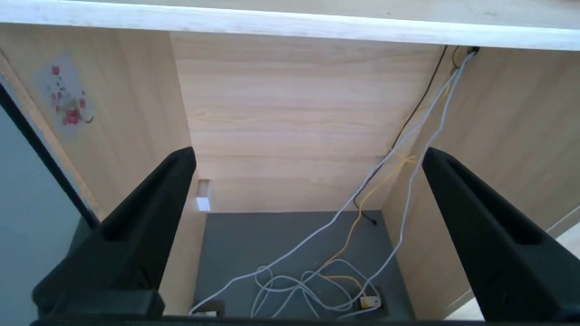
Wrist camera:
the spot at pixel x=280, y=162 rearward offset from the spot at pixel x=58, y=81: 72 centimeters
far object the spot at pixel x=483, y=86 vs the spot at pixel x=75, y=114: the spot at pixel x=483, y=86
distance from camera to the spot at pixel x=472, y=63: 76 centimeters
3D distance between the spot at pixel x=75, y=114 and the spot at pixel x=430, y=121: 89 centimeters
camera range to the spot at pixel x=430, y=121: 93 centimeters
